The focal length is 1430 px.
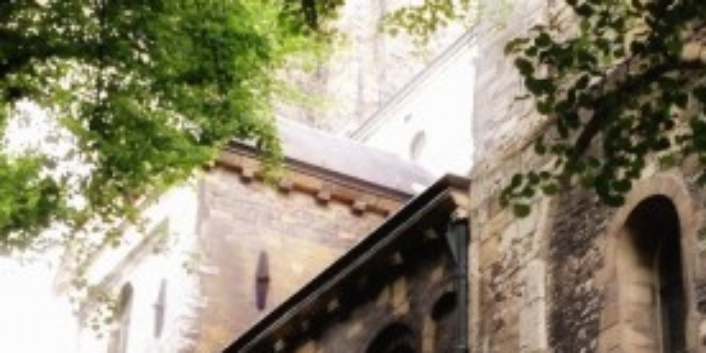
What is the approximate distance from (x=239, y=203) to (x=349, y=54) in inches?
490

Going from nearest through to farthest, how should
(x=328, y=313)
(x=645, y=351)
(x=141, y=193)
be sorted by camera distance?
(x=645, y=351)
(x=141, y=193)
(x=328, y=313)

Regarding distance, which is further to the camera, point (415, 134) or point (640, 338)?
point (415, 134)

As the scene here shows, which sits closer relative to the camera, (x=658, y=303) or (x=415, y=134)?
(x=658, y=303)

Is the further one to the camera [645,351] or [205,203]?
[205,203]

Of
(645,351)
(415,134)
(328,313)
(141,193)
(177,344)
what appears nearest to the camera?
(645,351)

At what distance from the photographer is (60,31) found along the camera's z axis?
11517 mm

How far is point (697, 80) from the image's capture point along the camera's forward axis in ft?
33.6

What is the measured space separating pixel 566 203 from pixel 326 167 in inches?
446

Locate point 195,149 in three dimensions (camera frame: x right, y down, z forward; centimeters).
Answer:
(-129, -23, 1213)

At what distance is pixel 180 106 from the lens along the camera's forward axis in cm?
1183

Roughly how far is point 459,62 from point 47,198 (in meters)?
16.3

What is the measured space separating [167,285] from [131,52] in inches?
501

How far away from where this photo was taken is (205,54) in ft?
38.5

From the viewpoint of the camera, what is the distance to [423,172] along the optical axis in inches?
1006

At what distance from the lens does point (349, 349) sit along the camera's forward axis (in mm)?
15951

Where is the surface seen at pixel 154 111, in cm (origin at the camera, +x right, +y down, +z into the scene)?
(-161, -54, 1205)

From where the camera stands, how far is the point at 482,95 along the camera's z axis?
14291 millimetres

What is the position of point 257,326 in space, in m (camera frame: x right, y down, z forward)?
(-1.16, 1.84, 18.06)

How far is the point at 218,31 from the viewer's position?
11.7 metres

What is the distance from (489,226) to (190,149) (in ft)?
9.94

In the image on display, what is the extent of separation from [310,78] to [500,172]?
23.1m

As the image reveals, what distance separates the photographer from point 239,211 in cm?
2297
